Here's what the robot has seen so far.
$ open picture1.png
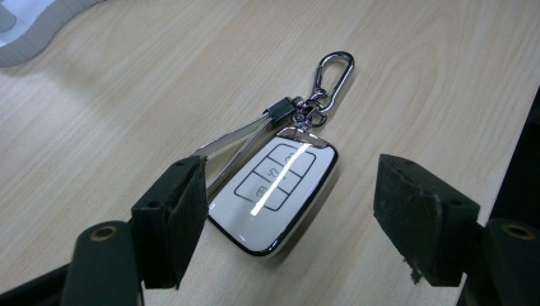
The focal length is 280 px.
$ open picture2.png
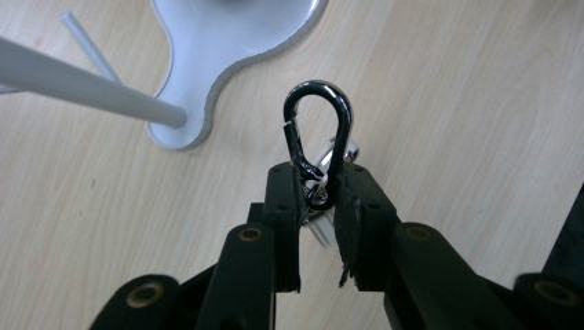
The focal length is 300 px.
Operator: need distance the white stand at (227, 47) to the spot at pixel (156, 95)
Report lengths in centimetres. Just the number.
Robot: 7.9
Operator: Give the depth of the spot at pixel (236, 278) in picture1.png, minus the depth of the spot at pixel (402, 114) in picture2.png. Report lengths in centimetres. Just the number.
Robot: -12.4
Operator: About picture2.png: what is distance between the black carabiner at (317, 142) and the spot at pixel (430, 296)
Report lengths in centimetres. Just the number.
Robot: 21.7
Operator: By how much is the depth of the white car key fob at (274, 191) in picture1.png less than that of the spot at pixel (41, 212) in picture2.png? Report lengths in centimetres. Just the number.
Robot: 17.5
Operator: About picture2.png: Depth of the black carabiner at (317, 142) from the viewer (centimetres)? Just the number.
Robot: 26.5
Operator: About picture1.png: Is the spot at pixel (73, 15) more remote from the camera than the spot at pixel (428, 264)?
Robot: Yes.
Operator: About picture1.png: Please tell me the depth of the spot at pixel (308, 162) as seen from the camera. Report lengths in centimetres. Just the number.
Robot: 13.3
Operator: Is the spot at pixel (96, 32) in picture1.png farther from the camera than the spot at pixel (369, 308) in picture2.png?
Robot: No.
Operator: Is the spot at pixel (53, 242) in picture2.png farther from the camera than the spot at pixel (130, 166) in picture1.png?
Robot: Yes.
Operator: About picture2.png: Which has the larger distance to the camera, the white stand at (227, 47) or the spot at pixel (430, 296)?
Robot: white stand at (227, 47)
